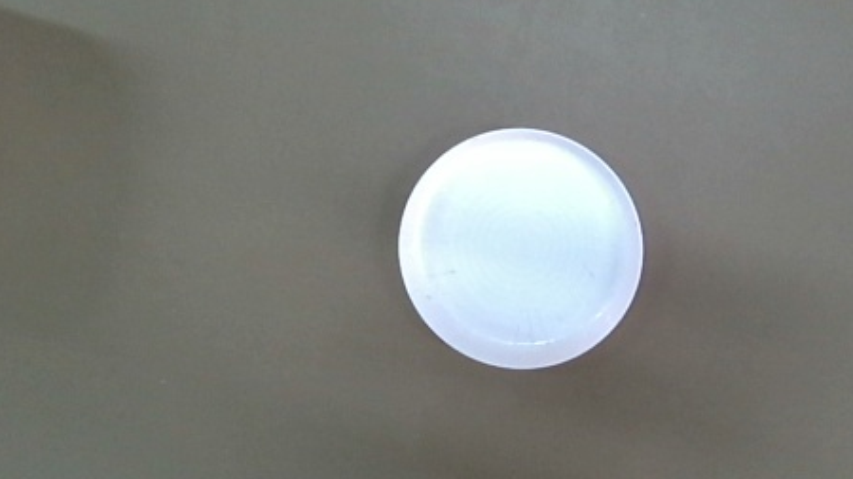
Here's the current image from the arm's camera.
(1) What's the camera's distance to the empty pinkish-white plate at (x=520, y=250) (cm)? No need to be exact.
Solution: 57 cm
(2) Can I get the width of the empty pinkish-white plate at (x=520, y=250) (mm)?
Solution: 186 mm
